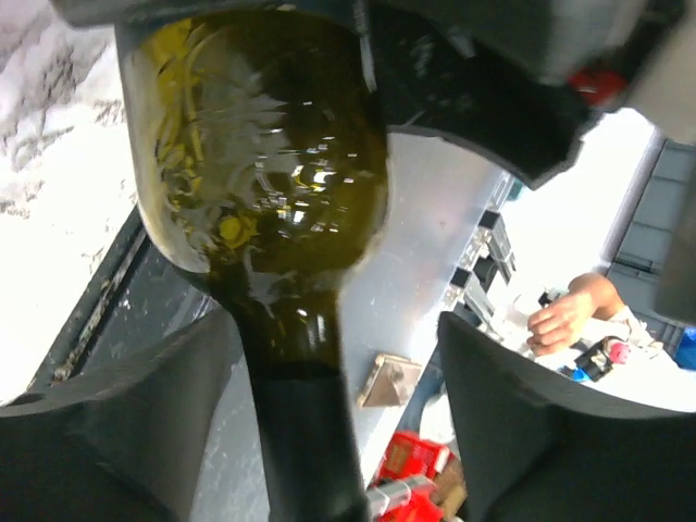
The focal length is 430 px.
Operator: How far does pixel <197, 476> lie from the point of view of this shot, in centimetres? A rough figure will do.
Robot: about 12 centimetres
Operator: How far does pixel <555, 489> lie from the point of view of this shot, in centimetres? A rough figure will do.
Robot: about 6 centimetres
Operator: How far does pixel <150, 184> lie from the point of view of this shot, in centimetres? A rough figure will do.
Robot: about 10 centimetres
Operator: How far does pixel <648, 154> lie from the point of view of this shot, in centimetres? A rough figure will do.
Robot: about 197 centimetres
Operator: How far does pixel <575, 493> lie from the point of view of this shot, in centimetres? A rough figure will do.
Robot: about 6 centimetres
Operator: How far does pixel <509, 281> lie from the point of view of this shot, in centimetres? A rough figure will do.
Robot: about 95 centimetres
